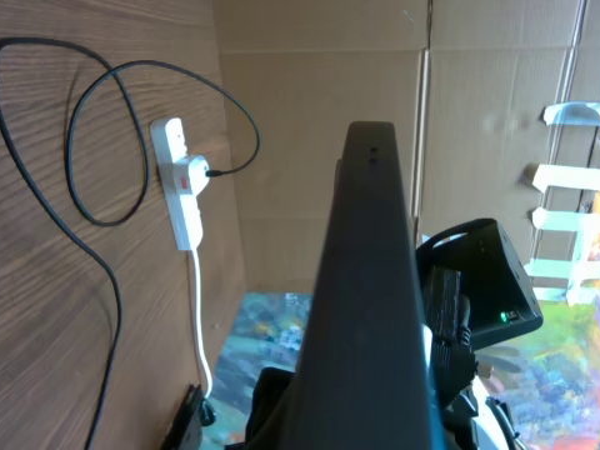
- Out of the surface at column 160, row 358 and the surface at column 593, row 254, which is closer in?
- The surface at column 160, row 358
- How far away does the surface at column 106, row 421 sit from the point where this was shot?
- 472 mm
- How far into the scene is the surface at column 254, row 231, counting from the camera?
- 1027 mm
